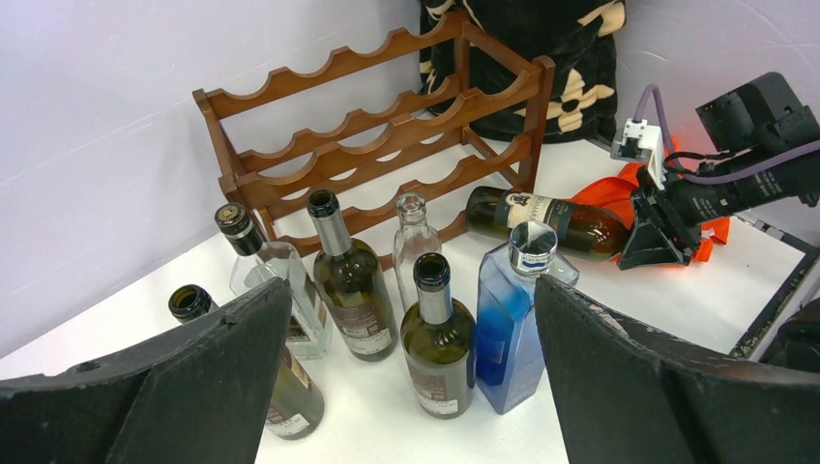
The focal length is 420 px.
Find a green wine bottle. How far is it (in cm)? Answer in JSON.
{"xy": [436, 323], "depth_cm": 36.4}
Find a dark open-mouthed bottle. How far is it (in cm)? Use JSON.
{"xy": [593, 234], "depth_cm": 53.3}
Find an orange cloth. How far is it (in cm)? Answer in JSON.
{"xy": [604, 193], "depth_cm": 64.2}
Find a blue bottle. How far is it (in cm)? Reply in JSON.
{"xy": [525, 258], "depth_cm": 30.2}
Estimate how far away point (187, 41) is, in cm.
57.7
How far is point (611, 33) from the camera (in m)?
0.691
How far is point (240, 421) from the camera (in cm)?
10.5
